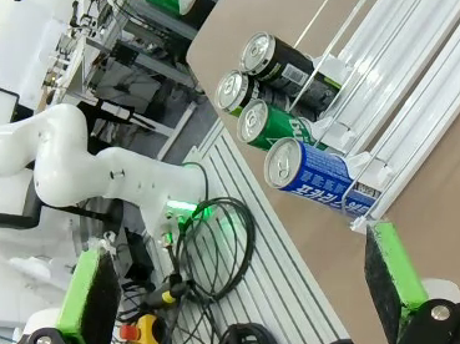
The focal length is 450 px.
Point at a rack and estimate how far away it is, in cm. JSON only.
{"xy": [412, 60], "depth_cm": 53.2}
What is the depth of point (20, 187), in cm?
307.0
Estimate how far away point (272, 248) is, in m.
0.825
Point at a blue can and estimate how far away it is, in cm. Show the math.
Position in the image: (301, 170)
Endpoints: (313, 200), (331, 154)
Apparent span = √((331 - 313)² + (200 - 154)²) = 49 px
Physical span ≈ 5.0 cm
Distance from the camera = focal length × physical span / apparent span = 450 × 5.0 / 49 = 45.9 cm
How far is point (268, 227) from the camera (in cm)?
85.3
